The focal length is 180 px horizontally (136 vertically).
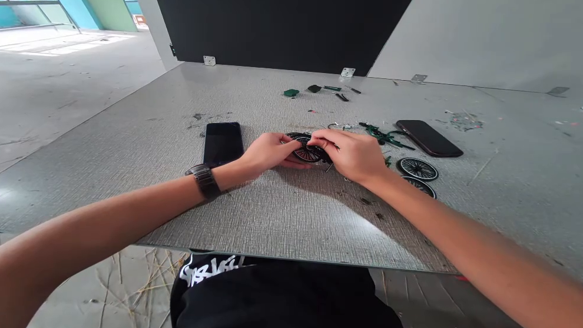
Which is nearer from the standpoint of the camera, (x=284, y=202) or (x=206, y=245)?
(x=206, y=245)

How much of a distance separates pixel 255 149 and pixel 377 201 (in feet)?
0.731

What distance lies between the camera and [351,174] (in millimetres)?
284

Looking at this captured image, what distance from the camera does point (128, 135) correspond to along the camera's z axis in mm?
330

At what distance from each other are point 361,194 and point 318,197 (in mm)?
74

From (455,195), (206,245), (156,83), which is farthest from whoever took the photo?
(156,83)

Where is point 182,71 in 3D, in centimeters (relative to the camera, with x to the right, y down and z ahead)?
(-41.8, -46.7, 59.8)

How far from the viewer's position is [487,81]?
80.9 centimetres

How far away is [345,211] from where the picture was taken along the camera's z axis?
11.82 inches

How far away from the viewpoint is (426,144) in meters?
0.453

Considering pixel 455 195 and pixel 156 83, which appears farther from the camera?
pixel 156 83

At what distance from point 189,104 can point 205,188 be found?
36.6cm

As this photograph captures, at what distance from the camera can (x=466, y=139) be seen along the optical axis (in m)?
0.503

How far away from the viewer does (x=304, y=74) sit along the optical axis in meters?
0.676

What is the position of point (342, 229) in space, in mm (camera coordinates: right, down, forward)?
(67, 115, 280)

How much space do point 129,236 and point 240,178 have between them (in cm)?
14.8

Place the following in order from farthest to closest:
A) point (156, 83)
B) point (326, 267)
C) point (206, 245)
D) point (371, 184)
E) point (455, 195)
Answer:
point (156, 83) > point (326, 267) > point (455, 195) > point (371, 184) > point (206, 245)

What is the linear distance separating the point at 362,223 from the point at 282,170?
15.5cm

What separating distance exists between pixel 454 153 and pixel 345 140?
12.88 inches

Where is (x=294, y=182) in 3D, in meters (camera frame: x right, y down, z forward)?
(0.003, 0.040, 0.319)

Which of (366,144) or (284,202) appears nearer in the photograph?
(366,144)

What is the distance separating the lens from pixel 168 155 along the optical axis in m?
0.314

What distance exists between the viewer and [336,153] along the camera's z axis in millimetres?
291
